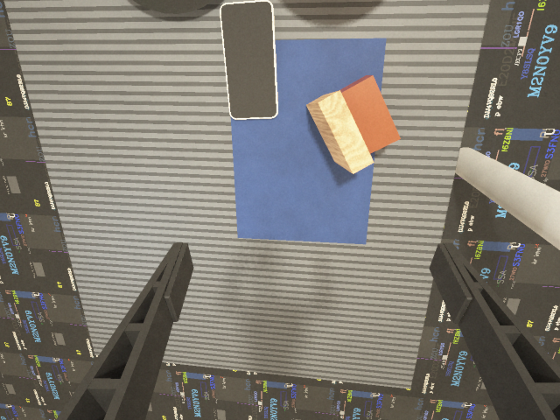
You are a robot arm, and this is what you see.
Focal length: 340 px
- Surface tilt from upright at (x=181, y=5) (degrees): 68
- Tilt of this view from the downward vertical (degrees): 23
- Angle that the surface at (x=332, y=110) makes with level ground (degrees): 12
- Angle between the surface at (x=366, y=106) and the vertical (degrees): 90
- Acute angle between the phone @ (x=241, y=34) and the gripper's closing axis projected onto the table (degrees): 88
